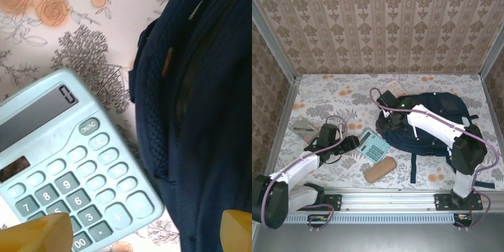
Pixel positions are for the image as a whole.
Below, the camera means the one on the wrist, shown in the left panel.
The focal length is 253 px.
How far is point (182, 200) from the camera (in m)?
0.155
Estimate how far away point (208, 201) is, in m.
0.146
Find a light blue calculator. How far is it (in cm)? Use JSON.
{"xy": [64, 166], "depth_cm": 20.5}
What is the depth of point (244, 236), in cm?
7.3
